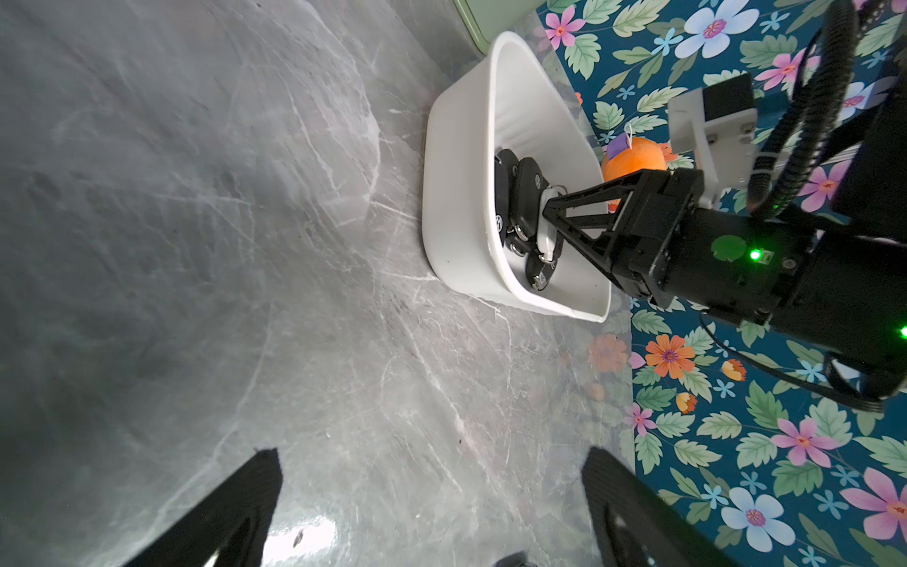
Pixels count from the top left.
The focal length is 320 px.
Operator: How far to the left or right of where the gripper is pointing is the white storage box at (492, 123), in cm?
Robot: 2.9 right
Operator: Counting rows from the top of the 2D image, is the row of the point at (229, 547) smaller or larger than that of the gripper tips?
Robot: larger
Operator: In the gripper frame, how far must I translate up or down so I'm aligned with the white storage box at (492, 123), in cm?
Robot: 8.4 up
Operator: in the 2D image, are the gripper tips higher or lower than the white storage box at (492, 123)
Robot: lower
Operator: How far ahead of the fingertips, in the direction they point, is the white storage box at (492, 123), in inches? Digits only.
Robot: 5.0
